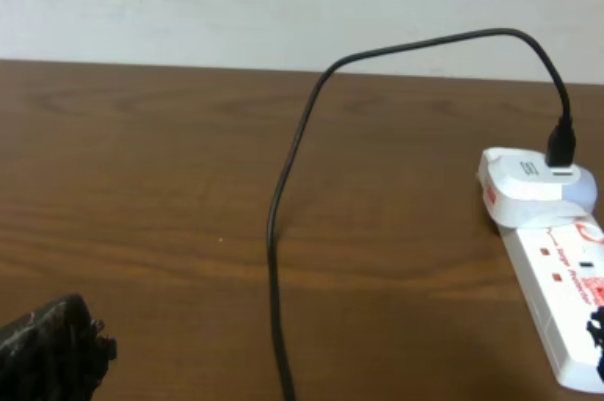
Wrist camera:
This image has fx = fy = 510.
approach-axis distance from the gripper tips to the white adapter located at [529, 179]: 22.2 centimeters
side shift to align with the charger located at [273, 242]: left 4.7 centimeters
required lateral move for the white adapter located at [529, 179]: right
gripper advance to level with the charger located at [273, 242]: 22.7 centimeters
